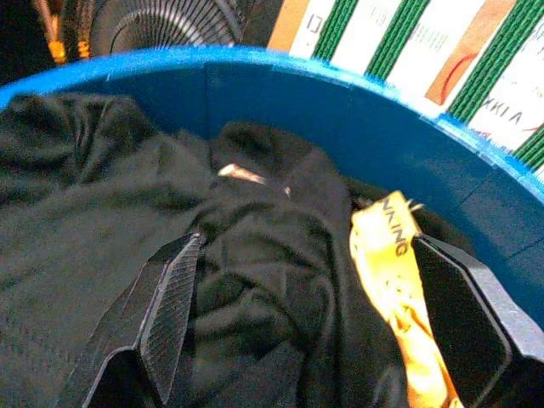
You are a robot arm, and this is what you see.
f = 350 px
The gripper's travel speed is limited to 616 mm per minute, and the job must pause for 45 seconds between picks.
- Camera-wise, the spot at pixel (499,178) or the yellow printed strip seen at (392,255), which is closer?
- The yellow printed strip seen at (392,255)
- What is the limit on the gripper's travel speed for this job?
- The gripper's travel speed is limited to 616 mm per minute.
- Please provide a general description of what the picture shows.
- The picture shows a gripper above a blue-rimmed container holding crumpled black fabric and a yellow strip with dark printed lettering.
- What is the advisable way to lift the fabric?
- Pinch a raised fold and lift slowly
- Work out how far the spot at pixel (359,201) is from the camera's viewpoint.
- 20.3 centimeters
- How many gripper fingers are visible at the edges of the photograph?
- Two gripper fingers
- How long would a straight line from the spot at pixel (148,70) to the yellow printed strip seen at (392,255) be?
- 14.8 centimeters
